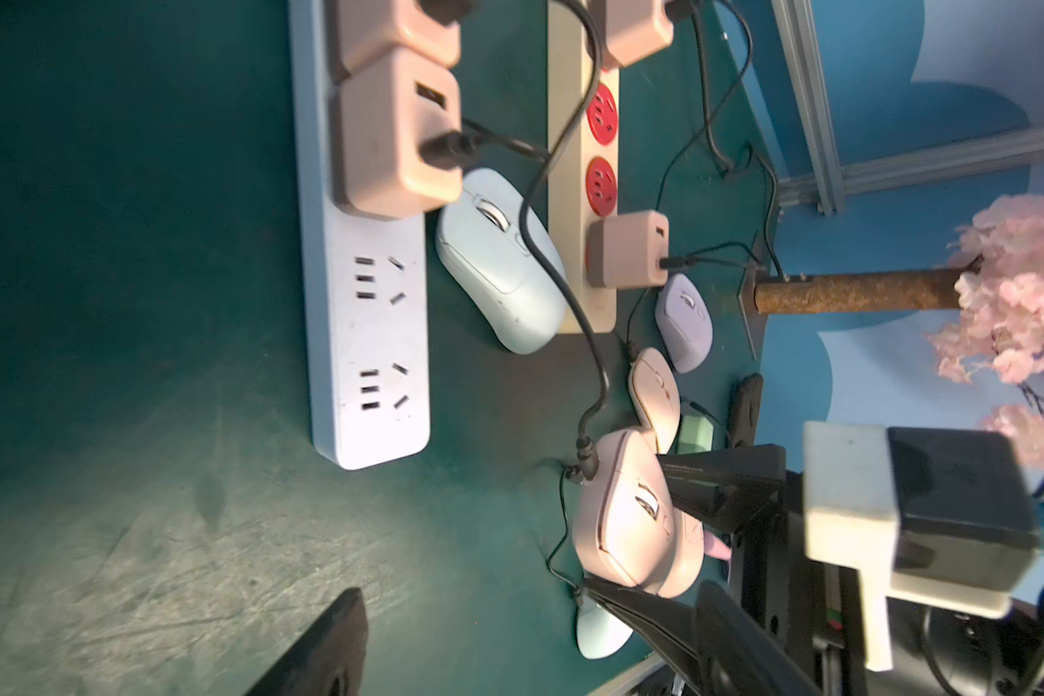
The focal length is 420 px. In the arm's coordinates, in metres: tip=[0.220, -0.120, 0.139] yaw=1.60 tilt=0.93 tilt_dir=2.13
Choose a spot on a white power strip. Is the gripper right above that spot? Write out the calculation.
White power strip: at (364, 257)
Spot straight below the gripper: (303, 470)
Error right in the image ≈ 0.014 m
Error up in the image ≈ 0.082 m
Image right, in the arm's axes = (cos(yaw), sin(yaw)) = (cos(1.60), sin(1.60)) = (-0.029, 1.000)
Image up, in the arm's axes = (-sin(yaw), cos(yaw)) = (-1.000, -0.029)
Move = error right * image right + error up * image up = 0.014 * (-0.029, 1.000) + 0.082 * (-1.000, -0.029) = (-0.082, 0.012) m
Goal = tip + move = (0.220, -0.120) + (-0.082, 0.012) = (0.138, -0.108) m
Distance to move = sqrt((-0.082)^2 + 0.012^2) = 0.083 m
Lined up (within 0.02 m)? 0.083 >= 0.02, so no
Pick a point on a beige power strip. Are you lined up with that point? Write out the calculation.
Beige power strip: at (565, 87)
Spot straight below the gripper: (303, 470)
Error right in the image ≈ 0.157 m
Error up in the image ≈ 0.201 m
Image right, in the arm's axes = (cos(yaw), sin(yaw)) = (cos(1.60), sin(1.60)) = (-0.029, 1.000)
Image up, in the arm's axes = (-sin(yaw), cos(yaw)) = (-1.000, -0.029)
Move = error right * image right + error up * image up = 0.157 * (-0.029, 1.000) + 0.201 * (-1.000, -0.029) = (-0.206, 0.151) m
Goal = tip + move = (0.220, -0.120) + (-0.206, 0.151) = (0.014, 0.031) m
Distance to move = sqrt((-0.206)^2 + 0.151^2) = 0.255 m
Lined up (within 0.02 m)? 0.255 >= 0.02, so no
